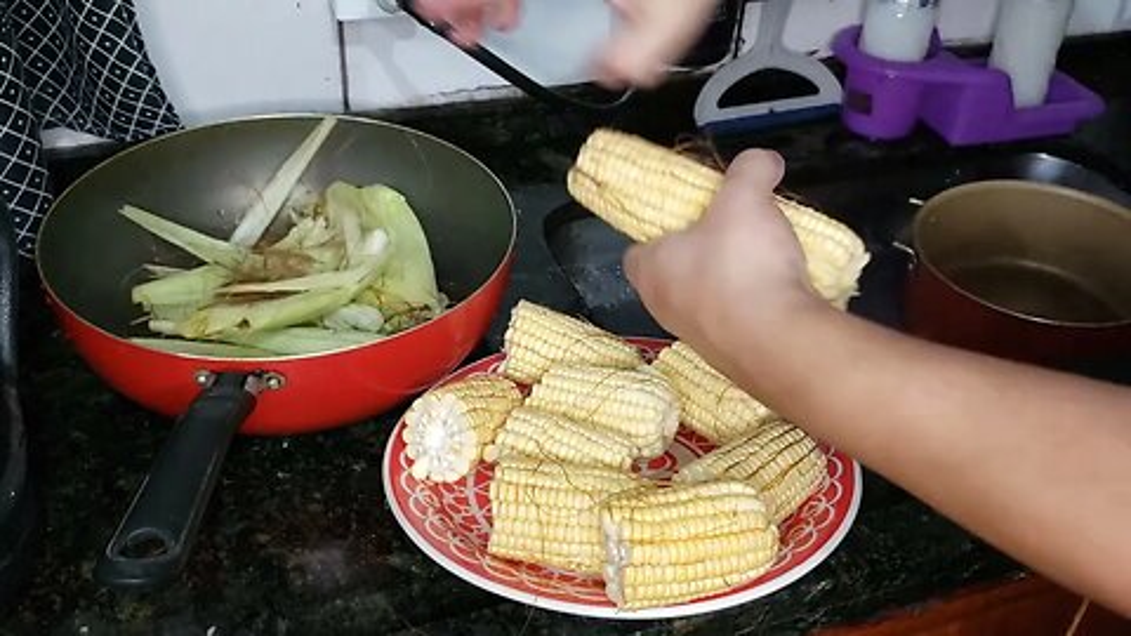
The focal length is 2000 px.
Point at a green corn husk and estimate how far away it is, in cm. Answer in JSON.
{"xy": [262, 314], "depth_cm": 119.9}
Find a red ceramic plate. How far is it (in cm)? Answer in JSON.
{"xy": [569, 592], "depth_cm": 105.9}
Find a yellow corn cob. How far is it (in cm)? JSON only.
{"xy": [686, 194], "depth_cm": 109.2}
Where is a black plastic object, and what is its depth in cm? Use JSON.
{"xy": [177, 488], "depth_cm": 102.8}
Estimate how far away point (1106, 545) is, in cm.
89.9
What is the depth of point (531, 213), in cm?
139.8
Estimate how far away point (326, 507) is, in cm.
114.1
